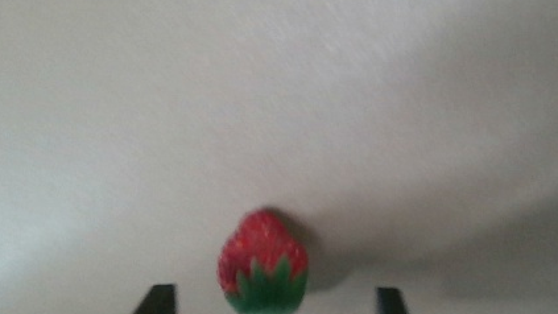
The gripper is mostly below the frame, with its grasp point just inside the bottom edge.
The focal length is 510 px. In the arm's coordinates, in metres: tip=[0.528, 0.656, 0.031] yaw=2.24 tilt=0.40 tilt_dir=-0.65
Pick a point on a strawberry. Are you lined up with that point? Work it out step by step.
Strawberry: pixel (263, 264)
Spot straight below the gripper: (306, 275)
Error right in the picture ≈ -0.013 m
Error up in the picture ≈ 0.006 m
Picture right, in the arm's axes = (cos(yaw), sin(yaw)) = (cos(2.24), sin(2.24)) = (-0.620, 0.784)
Picture up, in the arm's axes = (-sin(yaw), cos(yaw)) = (-0.784, -0.620)
Move = error right × picture right + error up × picture up = -0.013 × (-0.620, 0.784) + 0.006 × (-0.784, -0.620) = (0.003, -0.014) m
Target = tip + move = (0.528, 0.656) + (0.003, -0.014) = (0.531, 0.642) m
Distance to move = √(0.003² + (-0.014)²) = 0.014 m
Lined up (within 0.02 m)? 0.014 < 0.02, so yes
